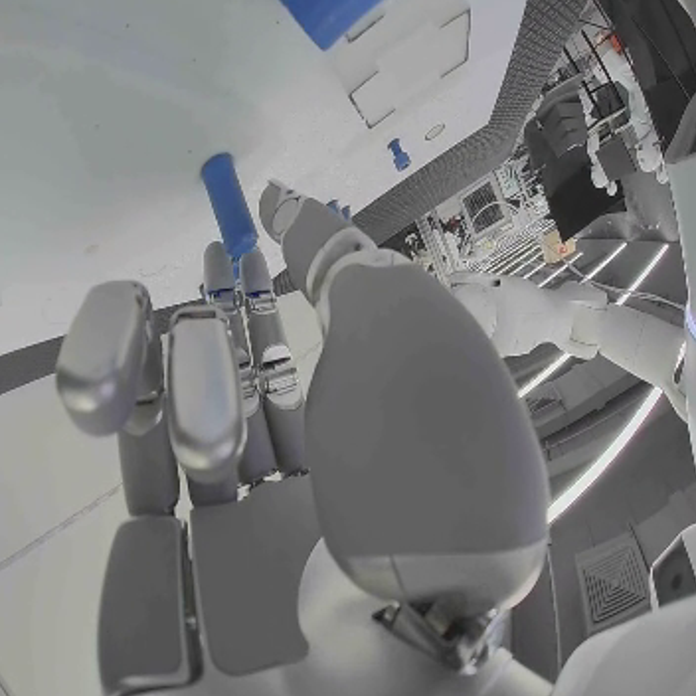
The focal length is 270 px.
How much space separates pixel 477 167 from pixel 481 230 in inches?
89.60

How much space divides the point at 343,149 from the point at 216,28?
4.78 inches

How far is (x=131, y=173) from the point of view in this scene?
7.5 cm

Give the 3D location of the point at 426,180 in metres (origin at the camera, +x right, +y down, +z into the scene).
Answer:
(0.124, -0.204, 0.369)

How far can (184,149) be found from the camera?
8.4cm

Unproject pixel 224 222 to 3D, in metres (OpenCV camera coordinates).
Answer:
(-0.053, -0.043, 0.101)

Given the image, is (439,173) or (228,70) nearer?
(228,70)

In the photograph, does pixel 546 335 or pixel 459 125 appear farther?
pixel 546 335

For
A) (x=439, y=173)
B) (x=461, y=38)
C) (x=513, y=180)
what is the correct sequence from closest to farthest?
1. (x=461, y=38)
2. (x=439, y=173)
3. (x=513, y=180)

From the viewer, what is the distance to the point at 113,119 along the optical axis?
51 millimetres

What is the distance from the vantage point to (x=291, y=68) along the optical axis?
0.077 metres

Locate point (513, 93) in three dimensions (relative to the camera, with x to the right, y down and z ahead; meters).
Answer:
(0.191, -0.218, 0.208)

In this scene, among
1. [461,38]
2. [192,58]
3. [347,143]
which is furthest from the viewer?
[347,143]

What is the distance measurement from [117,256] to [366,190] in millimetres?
236

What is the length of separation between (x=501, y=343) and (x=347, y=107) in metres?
0.369

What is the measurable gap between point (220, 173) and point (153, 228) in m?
0.056

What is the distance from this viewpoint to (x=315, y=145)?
13.7 cm

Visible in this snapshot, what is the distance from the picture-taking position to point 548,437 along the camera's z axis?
2.960 metres

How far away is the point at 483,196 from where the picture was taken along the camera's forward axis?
222.9 cm

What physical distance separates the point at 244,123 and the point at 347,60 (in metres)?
0.050

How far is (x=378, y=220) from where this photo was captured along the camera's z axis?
44.6cm

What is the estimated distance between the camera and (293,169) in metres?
0.150

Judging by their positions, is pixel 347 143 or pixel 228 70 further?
pixel 347 143
